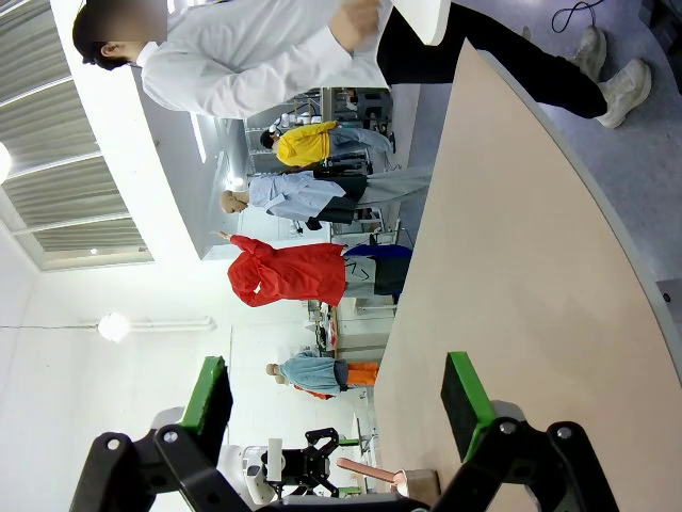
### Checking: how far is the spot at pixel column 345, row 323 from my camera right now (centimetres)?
roughly 470.6 centimetres

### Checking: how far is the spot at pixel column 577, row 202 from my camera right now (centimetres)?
roughly 23.0 centimetres

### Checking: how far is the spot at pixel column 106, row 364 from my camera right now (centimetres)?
roughly 422.3 centimetres

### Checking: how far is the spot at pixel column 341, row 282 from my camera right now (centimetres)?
roughly 271.2 centimetres

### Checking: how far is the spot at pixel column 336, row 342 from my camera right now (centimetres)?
roughly 466.3 centimetres

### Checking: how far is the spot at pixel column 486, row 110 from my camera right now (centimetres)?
roughly 34.7 centimetres

